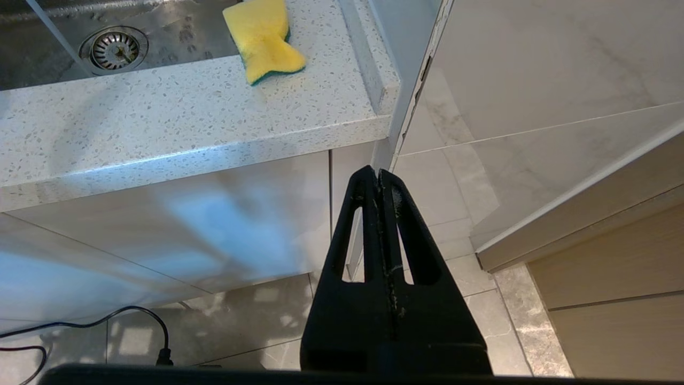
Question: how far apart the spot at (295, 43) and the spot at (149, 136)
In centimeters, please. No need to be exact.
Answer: 17 centimeters

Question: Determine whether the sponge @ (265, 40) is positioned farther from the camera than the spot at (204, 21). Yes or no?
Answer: No

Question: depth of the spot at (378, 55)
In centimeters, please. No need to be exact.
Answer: 32 centimeters

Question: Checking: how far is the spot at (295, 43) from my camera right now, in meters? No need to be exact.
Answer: 0.35 meters

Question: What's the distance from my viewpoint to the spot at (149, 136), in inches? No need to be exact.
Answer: 12 inches

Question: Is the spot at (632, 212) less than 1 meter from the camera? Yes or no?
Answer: Yes

